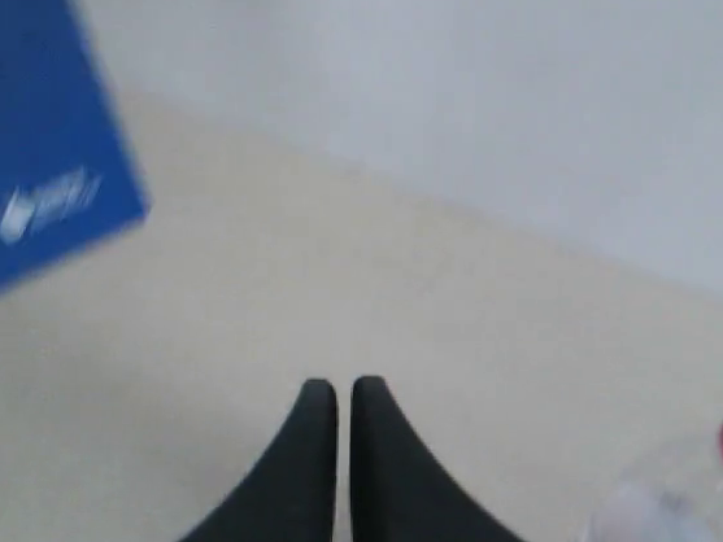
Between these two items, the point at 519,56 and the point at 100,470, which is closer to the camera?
the point at 100,470

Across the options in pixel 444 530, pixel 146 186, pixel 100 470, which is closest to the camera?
pixel 444 530

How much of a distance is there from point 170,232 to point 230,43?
207 millimetres

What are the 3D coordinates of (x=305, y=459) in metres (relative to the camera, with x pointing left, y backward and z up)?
(0.008, -0.087, -0.025)

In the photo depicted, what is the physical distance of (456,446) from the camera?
0.468m

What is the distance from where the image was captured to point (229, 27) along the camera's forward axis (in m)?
0.627

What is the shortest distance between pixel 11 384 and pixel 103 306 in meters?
0.088

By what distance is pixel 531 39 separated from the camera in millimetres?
521

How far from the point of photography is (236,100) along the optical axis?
2.244 ft

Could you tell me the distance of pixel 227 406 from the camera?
47.0 cm

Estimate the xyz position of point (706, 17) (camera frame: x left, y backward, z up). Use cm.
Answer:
(-24.7, -46.3, 18.2)

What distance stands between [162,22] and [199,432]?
434mm

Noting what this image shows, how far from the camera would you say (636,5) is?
476 millimetres

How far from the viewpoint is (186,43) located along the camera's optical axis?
0.661 meters

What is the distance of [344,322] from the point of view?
534mm

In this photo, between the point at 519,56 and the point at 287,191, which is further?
the point at 287,191

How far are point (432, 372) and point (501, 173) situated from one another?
21.8cm

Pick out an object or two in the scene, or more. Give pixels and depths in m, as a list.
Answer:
- bottle (683, 525): 0.284 m
